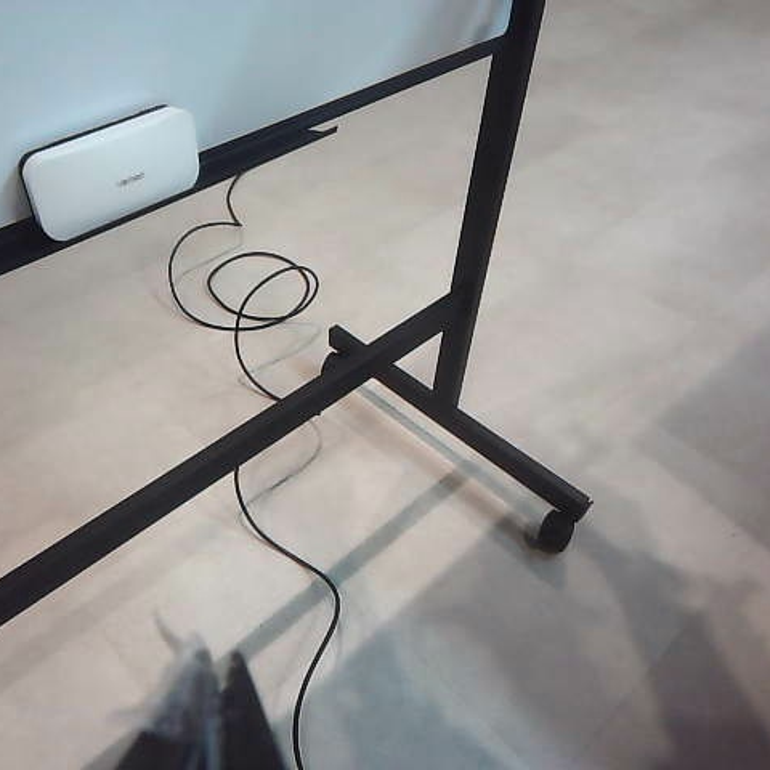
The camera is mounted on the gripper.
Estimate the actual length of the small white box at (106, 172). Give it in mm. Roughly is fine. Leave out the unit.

129

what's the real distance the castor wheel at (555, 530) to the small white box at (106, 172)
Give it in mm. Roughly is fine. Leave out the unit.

847

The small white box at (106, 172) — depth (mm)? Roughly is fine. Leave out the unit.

497

